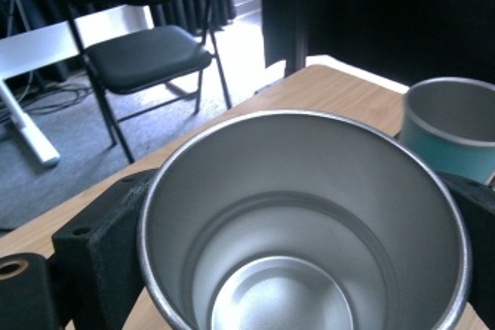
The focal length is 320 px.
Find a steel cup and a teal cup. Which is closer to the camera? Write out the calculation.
Steel cup: pixel (298, 244), depth ≈ 12.2 cm
Teal cup: pixel (464, 129), depth ≈ 26.7 cm
Depths: 12.2 < 26.7
Answer: steel cup
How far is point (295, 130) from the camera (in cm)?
9.2
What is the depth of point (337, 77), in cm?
59.3
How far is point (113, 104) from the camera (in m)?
1.683
